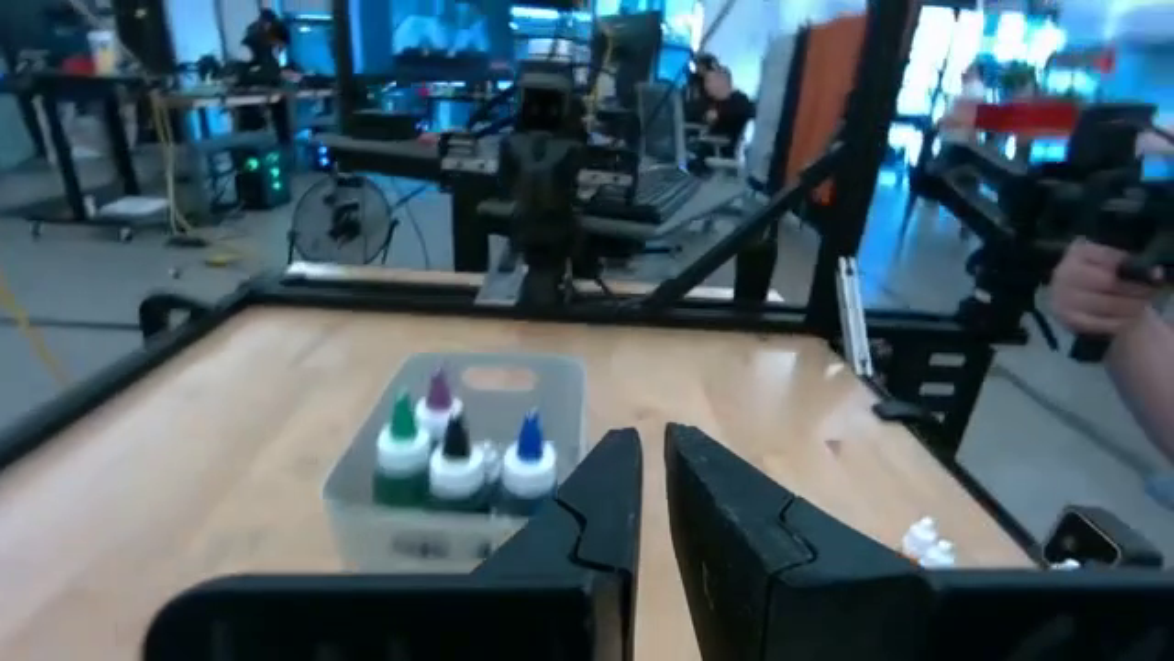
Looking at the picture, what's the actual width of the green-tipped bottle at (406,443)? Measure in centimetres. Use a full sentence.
To fit around the green-tipped bottle at (406,443), the fingers should spread 2.6cm.
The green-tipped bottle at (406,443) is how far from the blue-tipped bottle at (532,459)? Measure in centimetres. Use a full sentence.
As the crow flies, the blue-tipped bottle at (532,459) to the green-tipped bottle at (406,443) is 6.8cm.
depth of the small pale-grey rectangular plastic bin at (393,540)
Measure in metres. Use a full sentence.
The range from the camera to the small pale-grey rectangular plastic bin at (393,540) is 0.293m.
